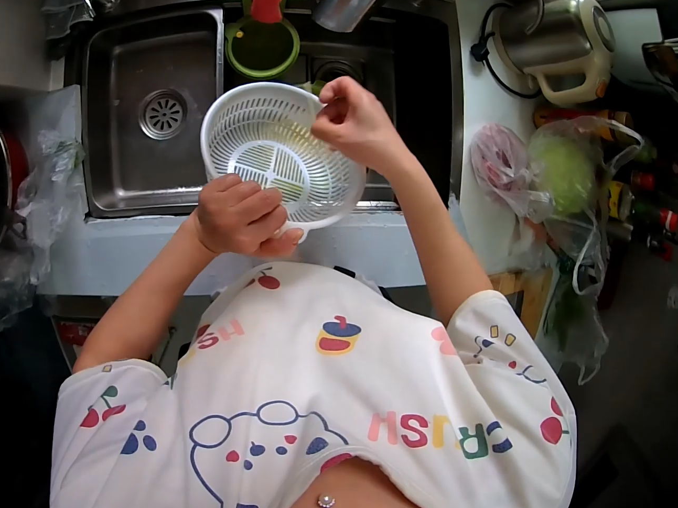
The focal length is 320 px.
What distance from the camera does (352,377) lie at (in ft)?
0.857

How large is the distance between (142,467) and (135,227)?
0.386 metres

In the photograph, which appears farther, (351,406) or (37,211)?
(37,211)

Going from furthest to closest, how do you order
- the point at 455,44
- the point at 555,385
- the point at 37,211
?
1. the point at 455,44
2. the point at 37,211
3. the point at 555,385

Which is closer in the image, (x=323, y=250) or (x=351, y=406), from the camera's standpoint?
(x=351, y=406)

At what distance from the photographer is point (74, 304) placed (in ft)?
2.000

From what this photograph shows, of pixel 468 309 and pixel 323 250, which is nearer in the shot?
pixel 468 309

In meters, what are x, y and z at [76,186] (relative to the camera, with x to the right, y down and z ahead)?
(-0.413, -0.110, 0.381)

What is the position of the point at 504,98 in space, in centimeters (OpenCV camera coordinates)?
(33.7, -29.6, 51.9)

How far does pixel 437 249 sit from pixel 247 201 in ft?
0.729

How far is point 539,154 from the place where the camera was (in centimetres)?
47.2

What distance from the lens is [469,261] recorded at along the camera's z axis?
371 mm

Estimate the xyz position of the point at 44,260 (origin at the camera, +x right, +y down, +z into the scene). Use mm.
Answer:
(-446, 11, 341)

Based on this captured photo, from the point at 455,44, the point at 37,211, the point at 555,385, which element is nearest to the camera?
the point at 555,385

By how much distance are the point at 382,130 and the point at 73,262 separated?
0.535m

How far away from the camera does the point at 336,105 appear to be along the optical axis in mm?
367

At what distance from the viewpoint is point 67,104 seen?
0.345 m

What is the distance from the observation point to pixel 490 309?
333mm

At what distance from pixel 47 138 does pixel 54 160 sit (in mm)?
43

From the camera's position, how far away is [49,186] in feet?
1.044

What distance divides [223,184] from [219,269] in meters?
0.224

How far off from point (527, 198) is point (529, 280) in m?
0.293

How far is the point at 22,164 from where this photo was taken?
32.8 centimetres
